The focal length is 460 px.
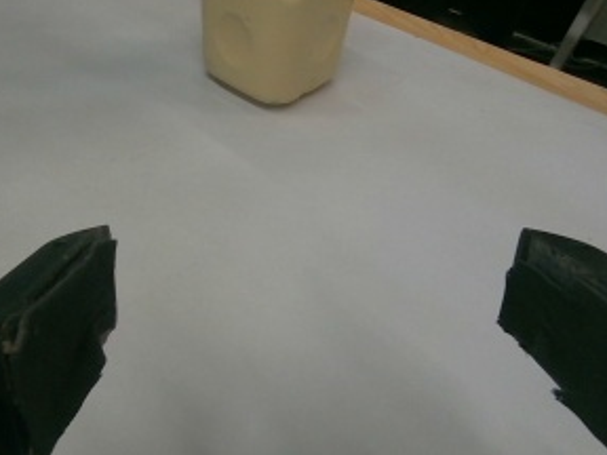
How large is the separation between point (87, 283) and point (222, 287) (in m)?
0.135

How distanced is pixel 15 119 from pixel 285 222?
0.607ft

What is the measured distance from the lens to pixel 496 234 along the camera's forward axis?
0.259m

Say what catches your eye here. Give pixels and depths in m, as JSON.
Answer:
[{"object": "cup", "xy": [281, 30], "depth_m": 0.271}]

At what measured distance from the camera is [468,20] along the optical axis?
180.0cm

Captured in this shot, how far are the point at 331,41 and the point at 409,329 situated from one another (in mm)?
201

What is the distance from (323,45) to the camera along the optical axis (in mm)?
303

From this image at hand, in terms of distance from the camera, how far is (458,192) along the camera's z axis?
0.281 metres

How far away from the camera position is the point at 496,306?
0.738 feet

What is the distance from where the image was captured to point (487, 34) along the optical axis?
1.783 metres

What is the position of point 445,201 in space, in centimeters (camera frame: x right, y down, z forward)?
(8.1, -1.5, 27.3)

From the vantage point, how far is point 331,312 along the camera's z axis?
0.209 m

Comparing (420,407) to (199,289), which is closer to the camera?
(420,407)

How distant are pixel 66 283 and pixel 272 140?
0.232 metres

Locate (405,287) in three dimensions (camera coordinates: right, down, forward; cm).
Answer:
(4.8, 2.9, 22.5)

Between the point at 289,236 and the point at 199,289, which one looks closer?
the point at 199,289

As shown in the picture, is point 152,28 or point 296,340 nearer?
point 296,340

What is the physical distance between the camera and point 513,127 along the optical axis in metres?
0.340
